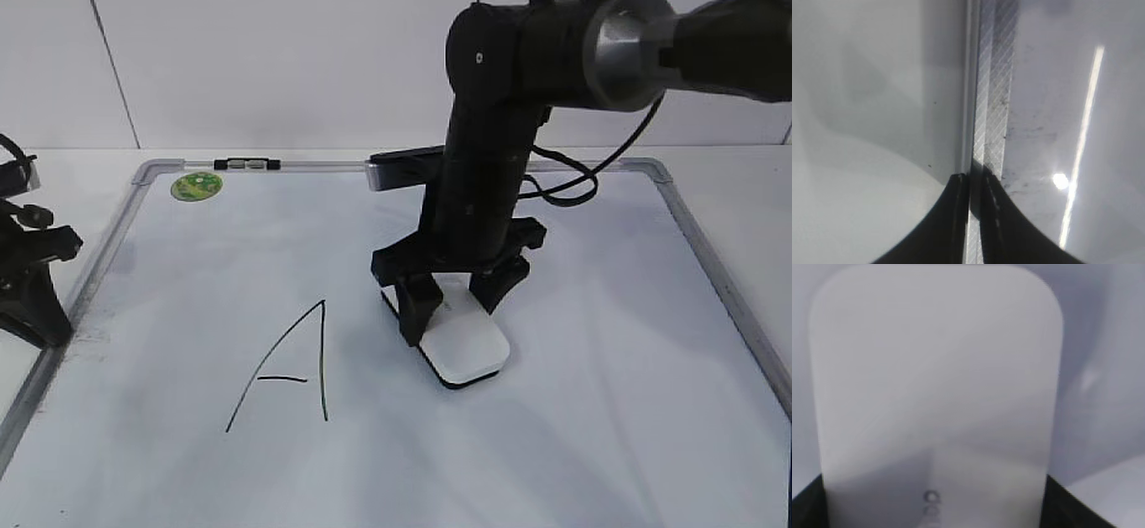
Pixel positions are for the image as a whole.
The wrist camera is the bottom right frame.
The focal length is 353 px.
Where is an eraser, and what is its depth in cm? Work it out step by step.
Position in the image: (935, 414)
Endpoints: (818, 432), (1051, 432)
Size in the image = 1051 - 818 = 233 px
Real size ~ 6.0 cm
Depth = focal length * real size / size in the image = 353 * 6.0 / 233 = 9.1 cm
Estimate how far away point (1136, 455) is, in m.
0.13
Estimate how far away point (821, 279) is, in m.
0.13
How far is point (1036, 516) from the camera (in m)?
0.10
